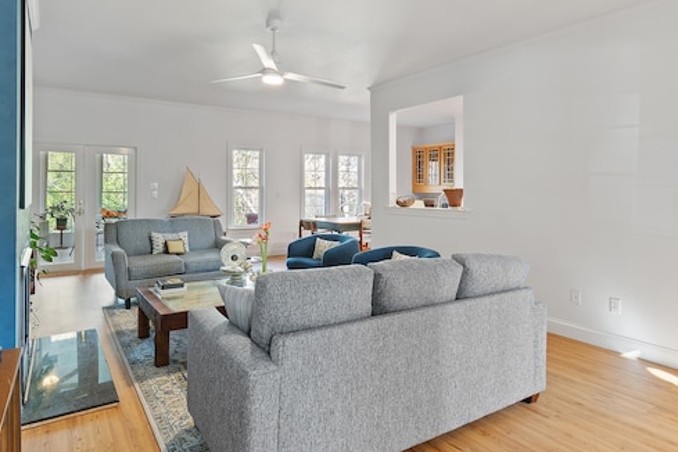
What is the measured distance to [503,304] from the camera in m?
2.43

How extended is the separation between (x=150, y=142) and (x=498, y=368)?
6.09 m

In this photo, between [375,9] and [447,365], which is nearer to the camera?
[447,365]

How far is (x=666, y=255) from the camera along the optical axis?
11.1 ft

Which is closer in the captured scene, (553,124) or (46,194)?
(553,124)

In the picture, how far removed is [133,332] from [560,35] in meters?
4.49

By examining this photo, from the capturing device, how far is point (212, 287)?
12.7ft

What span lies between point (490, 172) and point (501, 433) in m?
2.78

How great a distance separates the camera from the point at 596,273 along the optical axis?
3802mm

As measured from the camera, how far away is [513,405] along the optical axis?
2713mm

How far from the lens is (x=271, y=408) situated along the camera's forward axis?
5.37 feet

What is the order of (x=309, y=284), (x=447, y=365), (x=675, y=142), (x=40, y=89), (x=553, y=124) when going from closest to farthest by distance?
(x=309, y=284), (x=447, y=365), (x=675, y=142), (x=553, y=124), (x=40, y=89)

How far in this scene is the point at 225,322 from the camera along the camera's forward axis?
81.5 inches

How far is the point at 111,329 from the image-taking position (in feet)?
12.5

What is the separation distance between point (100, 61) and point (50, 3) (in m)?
1.57

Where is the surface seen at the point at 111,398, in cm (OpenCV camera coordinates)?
(-133, 101, 256)

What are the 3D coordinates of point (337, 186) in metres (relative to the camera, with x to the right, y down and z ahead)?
(-0.05, -0.81, 8.85)

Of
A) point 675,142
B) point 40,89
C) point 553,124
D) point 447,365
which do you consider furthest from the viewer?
point 40,89

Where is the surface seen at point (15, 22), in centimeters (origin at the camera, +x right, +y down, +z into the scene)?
(-159, -100, 202)

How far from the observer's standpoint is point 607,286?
374 cm

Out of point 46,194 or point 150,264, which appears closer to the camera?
point 150,264

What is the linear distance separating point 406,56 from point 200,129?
13.0 feet

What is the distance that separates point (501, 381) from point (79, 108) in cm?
641
